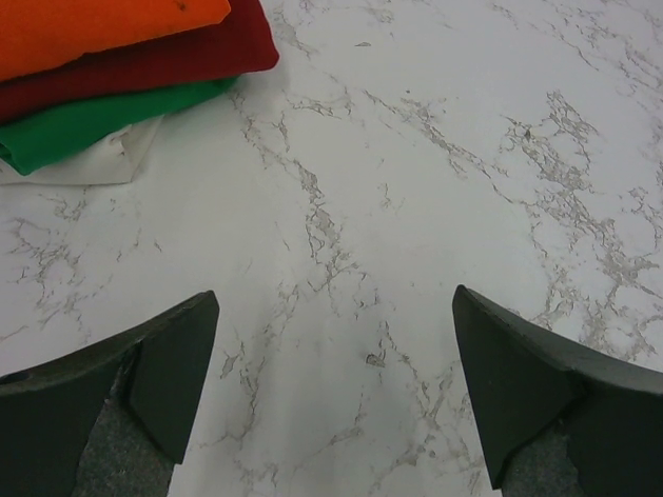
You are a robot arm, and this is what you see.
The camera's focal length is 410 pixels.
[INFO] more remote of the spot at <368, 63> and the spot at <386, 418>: spot at <368, 63>
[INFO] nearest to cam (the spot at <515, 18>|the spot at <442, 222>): spot at <442, 222>
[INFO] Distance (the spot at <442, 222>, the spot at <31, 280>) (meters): 0.234
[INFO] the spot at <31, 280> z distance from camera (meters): 0.227
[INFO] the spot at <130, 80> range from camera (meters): 0.227
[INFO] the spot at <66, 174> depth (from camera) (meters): 0.243
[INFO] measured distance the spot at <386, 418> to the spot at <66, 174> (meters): 0.225
